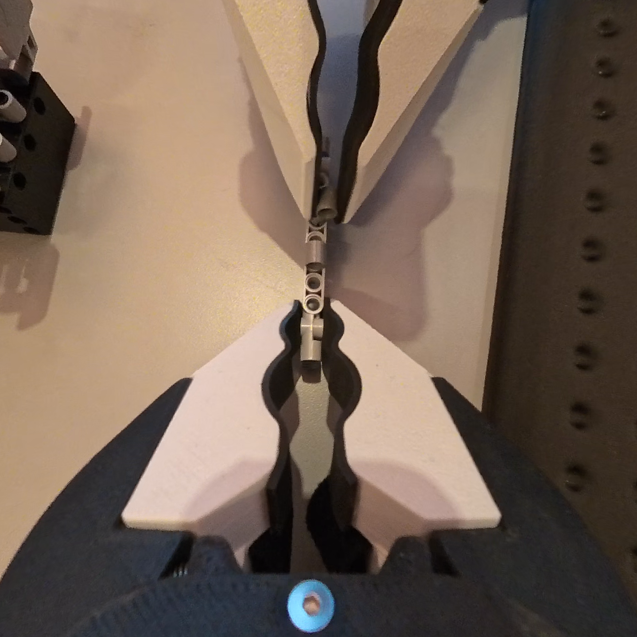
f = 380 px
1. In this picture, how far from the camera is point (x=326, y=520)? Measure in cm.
~13.7 centimetres
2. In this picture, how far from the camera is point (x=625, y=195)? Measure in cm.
~15.8 centimetres
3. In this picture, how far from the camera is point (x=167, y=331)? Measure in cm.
~15.3 centimetres
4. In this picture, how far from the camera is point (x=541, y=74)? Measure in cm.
~18.0 centimetres
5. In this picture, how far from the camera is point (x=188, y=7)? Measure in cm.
~19.3 centimetres
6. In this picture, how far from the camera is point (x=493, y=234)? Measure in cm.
~17.3 centimetres
